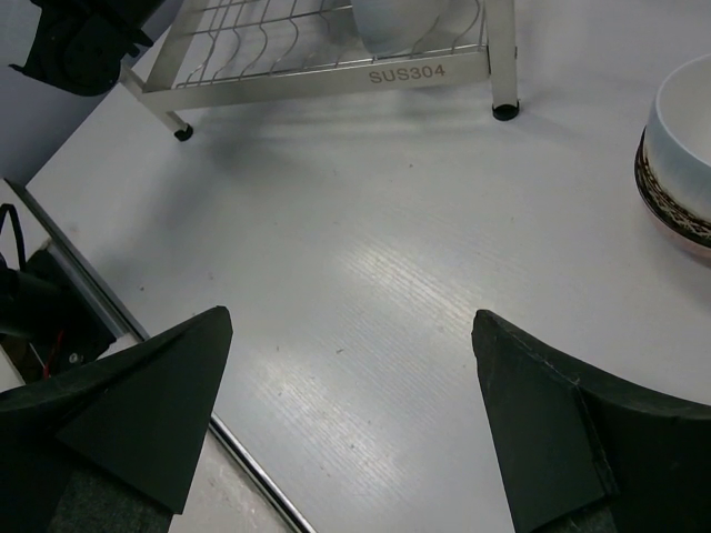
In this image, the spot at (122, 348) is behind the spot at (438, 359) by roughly ten centimetres.
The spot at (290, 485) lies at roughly thirty-three centimetres from the camera.
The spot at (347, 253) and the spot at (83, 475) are thirty-two centimetres apart.
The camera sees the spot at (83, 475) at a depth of seven centimetres.
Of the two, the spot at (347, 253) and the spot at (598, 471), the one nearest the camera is the spot at (598, 471).
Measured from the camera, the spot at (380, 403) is thirty-three centimetres away.
